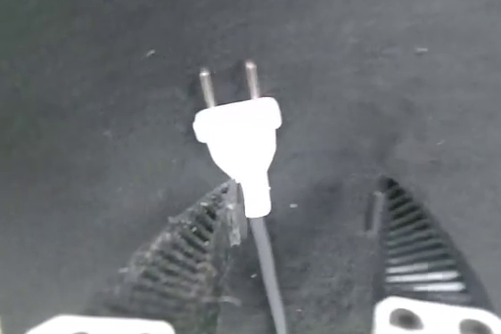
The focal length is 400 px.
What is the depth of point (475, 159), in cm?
14.9
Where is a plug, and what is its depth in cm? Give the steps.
Location: (236, 130)
Opposite edges: (195, 132), (275, 142)
Span in pixels = sqrt((275 - 195)**2 + (142 - 132)**2) = 81 px
Physical span ~ 2.4 cm
Distance = focal length * physical span / span in pixels = 400 * 2.4 / 81 = 11.9 cm
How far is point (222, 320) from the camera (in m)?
0.158
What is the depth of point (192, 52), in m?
0.119
